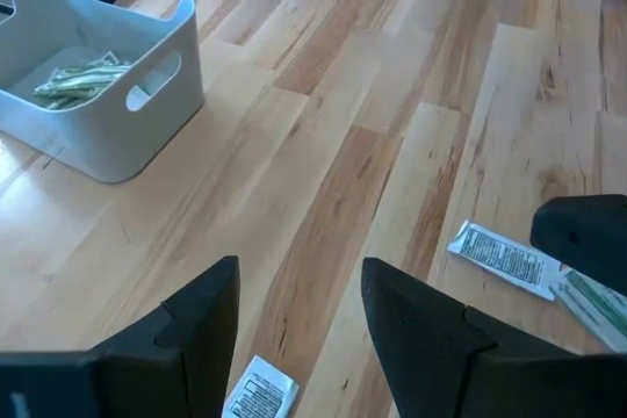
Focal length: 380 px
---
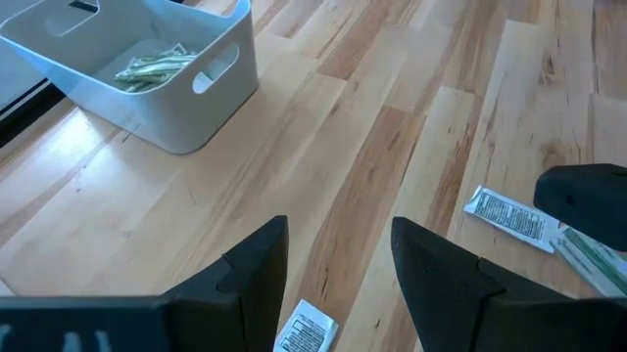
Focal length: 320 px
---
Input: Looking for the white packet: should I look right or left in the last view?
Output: Right.
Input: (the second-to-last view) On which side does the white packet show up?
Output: Right.
